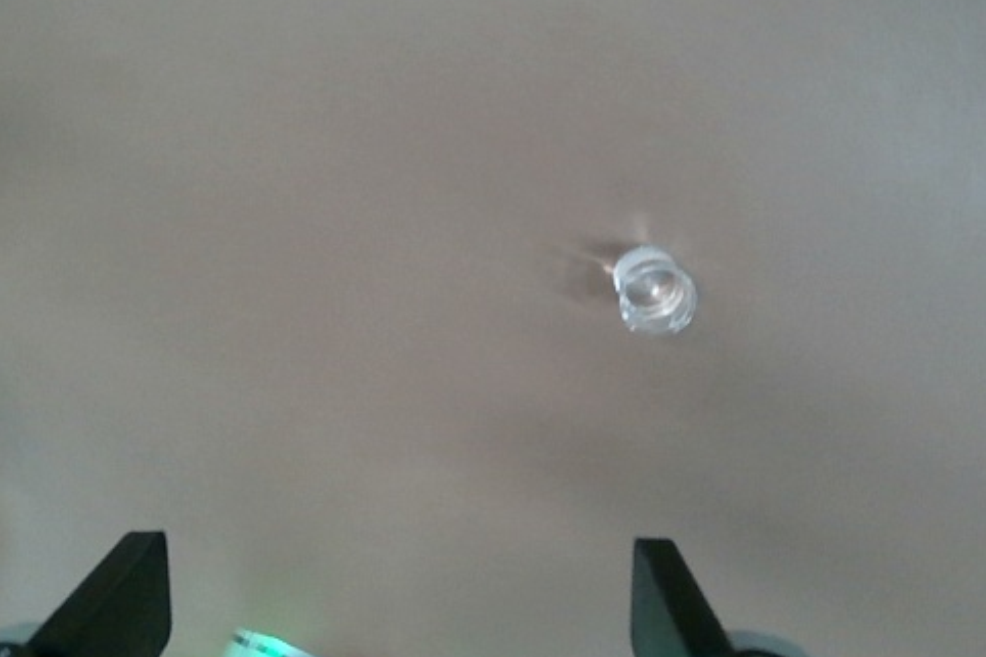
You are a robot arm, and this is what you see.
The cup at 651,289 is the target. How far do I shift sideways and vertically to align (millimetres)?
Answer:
142 to the right / 2 up
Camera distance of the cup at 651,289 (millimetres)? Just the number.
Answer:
528
